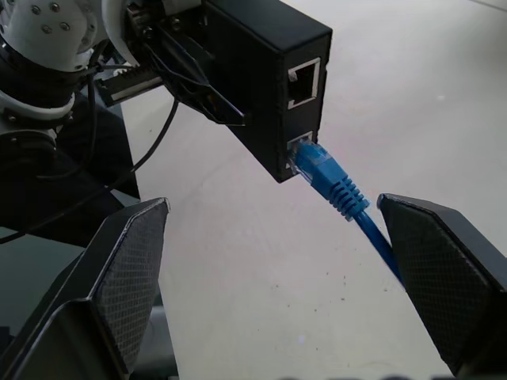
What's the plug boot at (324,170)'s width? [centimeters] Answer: Approx. 1.2 cm
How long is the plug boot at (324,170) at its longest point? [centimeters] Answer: Approx. 3.5 cm
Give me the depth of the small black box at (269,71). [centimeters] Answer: Approx. 9.8 cm
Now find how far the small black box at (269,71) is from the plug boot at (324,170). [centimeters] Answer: Approx. 3.8 cm
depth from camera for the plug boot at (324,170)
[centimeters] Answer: Approx. 10.9 cm
